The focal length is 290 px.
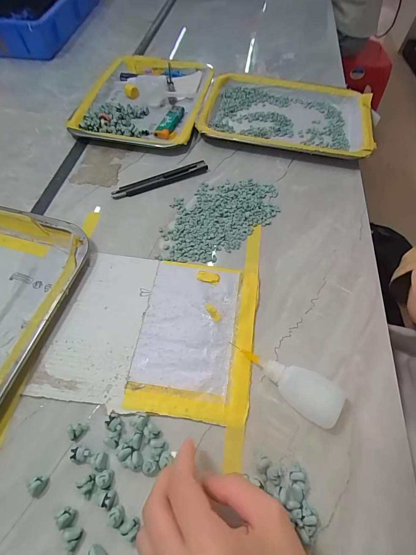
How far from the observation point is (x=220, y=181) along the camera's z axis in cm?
40.0

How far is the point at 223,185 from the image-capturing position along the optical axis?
39.4 cm

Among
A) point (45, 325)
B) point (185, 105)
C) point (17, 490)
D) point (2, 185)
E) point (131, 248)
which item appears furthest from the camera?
point (185, 105)

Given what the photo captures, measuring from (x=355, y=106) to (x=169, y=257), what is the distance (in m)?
0.454

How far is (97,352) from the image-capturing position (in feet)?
0.883

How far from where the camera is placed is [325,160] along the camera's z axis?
0.425 metres

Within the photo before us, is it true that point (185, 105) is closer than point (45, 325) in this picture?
No

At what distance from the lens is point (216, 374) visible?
0.848 feet

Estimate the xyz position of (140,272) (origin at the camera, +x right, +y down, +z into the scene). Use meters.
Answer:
(-0.075, -0.005, 0.317)

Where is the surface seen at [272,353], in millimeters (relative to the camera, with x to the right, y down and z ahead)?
(61, 72, 274)

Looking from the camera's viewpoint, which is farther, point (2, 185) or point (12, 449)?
point (2, 185)

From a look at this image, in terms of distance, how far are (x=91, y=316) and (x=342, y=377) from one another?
246mm

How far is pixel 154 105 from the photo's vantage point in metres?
0.511

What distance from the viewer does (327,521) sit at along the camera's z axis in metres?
0.209

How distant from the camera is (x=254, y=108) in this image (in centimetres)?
50.7

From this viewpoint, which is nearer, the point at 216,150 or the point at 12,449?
the point at 12,449

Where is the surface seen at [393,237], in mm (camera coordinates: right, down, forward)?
(497, -106, 769)

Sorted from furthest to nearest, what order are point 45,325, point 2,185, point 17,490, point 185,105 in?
point 185,105, point 2,185, point 45,325, point 17,490

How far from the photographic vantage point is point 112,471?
222mm

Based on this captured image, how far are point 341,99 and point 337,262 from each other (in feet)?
1.224

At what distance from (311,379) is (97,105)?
1.726 ft

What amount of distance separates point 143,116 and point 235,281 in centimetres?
36.2

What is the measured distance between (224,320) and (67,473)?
0.581 ft
